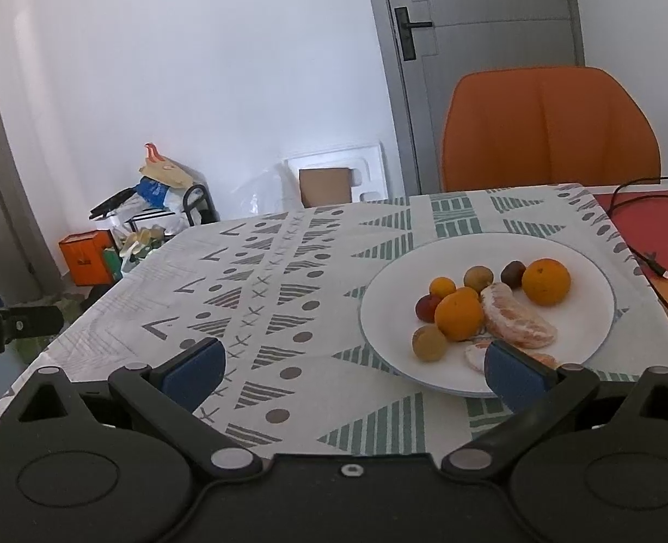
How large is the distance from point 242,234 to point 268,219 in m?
0.051

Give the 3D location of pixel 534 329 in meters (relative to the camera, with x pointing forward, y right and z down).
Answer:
(0.274, 0.148, 0.045)

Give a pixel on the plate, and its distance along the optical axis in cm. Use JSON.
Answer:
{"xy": [581, 260], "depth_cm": 30.3}

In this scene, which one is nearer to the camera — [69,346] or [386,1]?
[69,346]

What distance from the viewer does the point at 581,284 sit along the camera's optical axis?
29.1cm

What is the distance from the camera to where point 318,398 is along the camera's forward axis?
0.297 metres

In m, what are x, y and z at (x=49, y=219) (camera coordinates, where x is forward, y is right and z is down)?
(2.252, -1.937, -0.313)

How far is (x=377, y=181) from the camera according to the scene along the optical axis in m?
1.769

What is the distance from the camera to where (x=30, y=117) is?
1.970 meters

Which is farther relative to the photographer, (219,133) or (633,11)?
(219,133)

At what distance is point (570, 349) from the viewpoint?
9.88 inches

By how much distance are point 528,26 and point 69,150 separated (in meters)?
2.575

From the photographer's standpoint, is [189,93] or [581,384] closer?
[581,384]

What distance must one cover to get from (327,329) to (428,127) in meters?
1.473

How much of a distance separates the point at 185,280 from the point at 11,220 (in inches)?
104.57

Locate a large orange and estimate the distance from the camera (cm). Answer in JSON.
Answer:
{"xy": [547, 280], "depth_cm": 29.8}

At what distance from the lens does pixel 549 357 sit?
0.253m

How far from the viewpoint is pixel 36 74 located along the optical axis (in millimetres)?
1823

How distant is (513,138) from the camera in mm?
719
